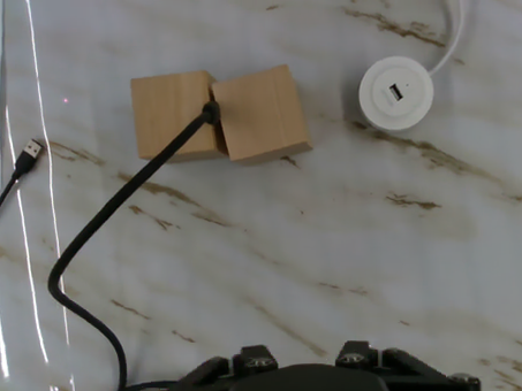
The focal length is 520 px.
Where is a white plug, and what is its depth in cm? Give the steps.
Position in the image: (395, 87)
Edges: (396, 56), (396, 130)
Apparent size = 130 - 56 = 74 px
Actual size: about 5.9 cm
Distance from the camera = focal length * actual size / apparent size = 520 * 5.9 / 74 = 41.5 cm
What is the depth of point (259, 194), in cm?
45.2
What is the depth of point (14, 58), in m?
0.466
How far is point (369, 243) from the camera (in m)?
0.444
